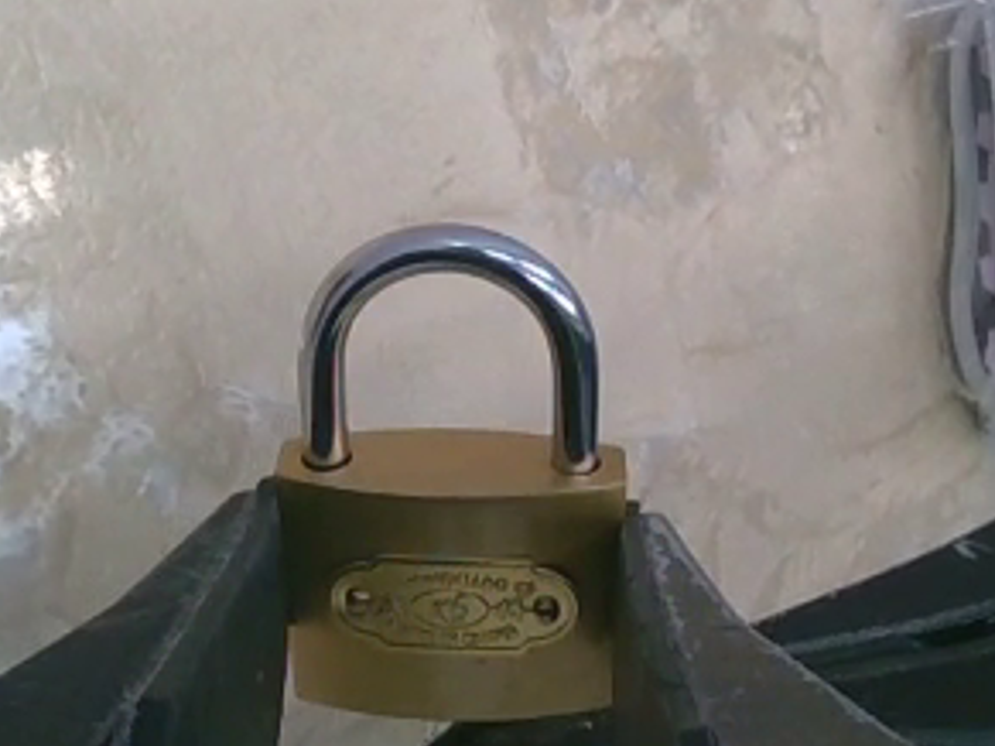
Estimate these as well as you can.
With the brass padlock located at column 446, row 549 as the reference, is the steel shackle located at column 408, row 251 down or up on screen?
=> Up.
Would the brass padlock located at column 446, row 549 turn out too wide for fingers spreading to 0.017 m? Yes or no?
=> Yes.
